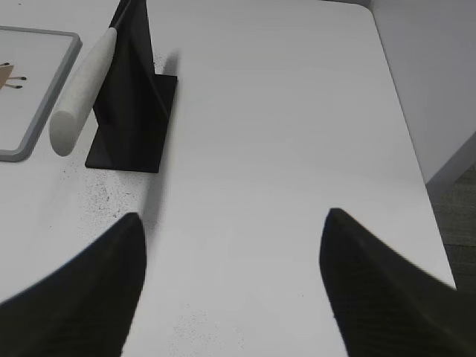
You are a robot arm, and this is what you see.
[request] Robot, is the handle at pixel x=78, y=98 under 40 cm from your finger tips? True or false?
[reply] True
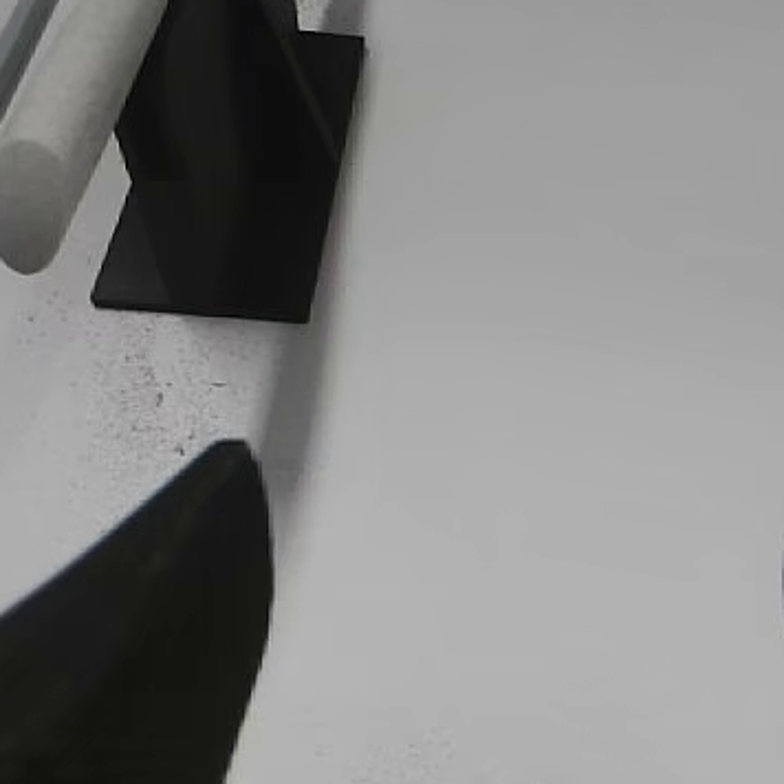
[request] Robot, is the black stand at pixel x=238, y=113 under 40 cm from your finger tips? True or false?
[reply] True
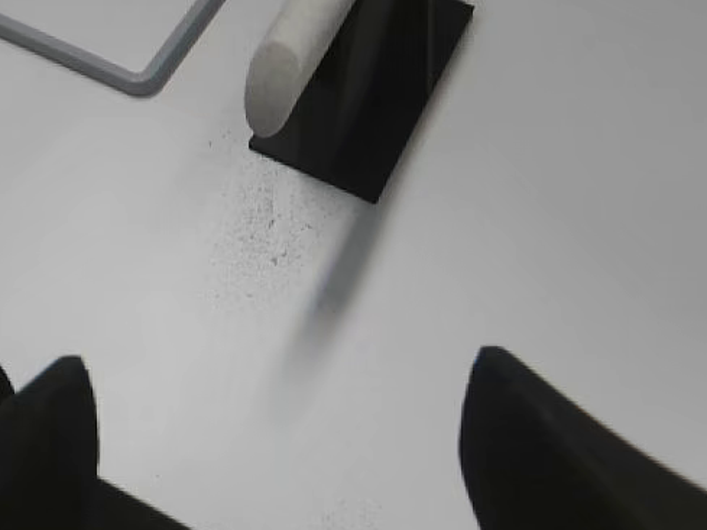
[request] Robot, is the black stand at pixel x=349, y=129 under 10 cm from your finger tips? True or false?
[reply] False
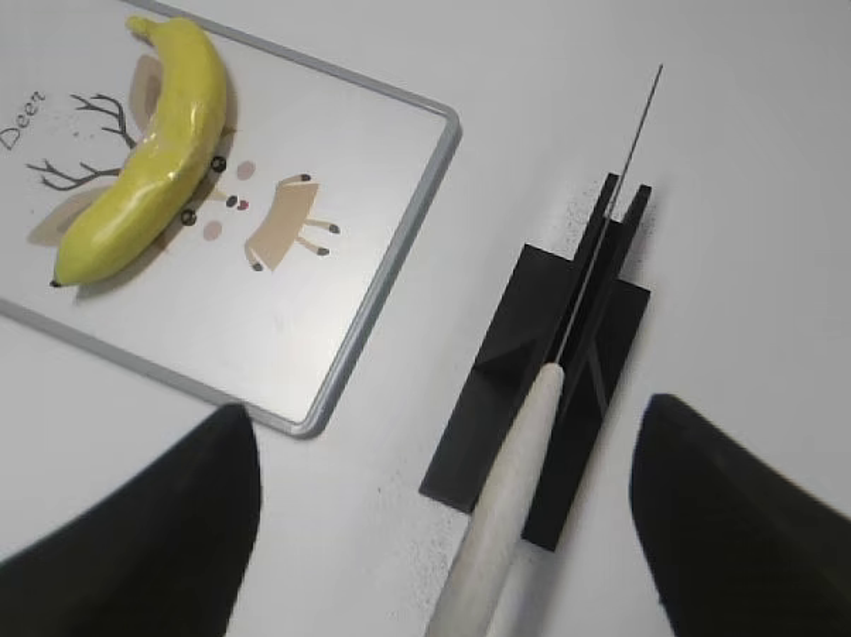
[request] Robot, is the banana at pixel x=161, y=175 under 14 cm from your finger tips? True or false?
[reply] False
